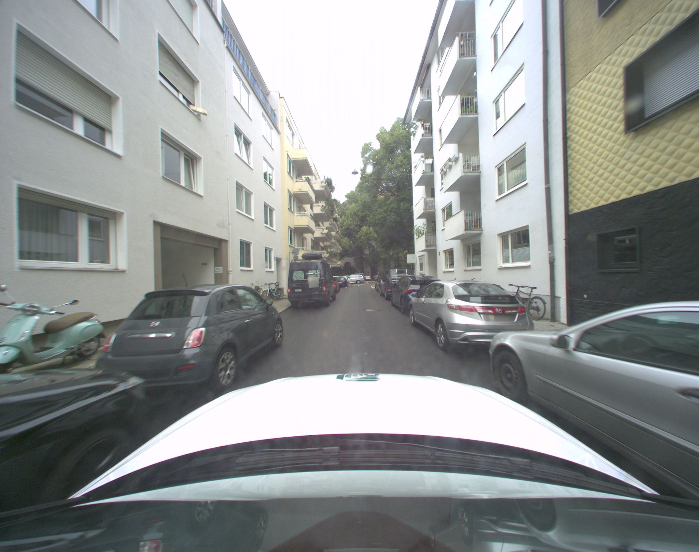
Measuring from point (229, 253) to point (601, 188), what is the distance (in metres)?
12.7

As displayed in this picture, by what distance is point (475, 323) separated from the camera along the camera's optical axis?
16.0ft

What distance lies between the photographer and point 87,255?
582 cm

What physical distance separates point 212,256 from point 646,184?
13362 millimetres

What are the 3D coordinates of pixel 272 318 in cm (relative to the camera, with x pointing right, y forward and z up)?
(-174, 558, -93)

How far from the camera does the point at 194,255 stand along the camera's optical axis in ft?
37.0

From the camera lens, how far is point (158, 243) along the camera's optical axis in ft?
25.1

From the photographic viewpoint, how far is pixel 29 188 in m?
4.69

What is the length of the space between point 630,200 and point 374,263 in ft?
178

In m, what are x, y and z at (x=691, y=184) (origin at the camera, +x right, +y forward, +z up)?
(5.75, 4.47, 1.52)

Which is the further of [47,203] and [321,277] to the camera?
[321,277]

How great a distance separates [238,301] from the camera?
453 centimetres

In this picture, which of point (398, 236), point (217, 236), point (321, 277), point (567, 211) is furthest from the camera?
point (398, 236)

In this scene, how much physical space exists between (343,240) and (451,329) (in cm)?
5380

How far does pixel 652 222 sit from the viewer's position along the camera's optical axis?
16.6 feet

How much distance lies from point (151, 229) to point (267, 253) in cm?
930

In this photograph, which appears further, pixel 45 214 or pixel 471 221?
pixel 471 221

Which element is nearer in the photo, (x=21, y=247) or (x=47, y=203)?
(x=21, y=247)

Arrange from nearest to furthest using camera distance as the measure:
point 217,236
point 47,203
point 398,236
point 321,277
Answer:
point 47,203, point 217,236, point 321,277, point 398,236

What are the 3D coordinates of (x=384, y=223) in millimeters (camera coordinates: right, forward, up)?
(3481, 29718, 5775)

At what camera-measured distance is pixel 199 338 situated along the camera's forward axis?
3456 millimetres

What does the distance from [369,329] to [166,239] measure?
704 centimetres

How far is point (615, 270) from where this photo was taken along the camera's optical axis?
5.76 metres
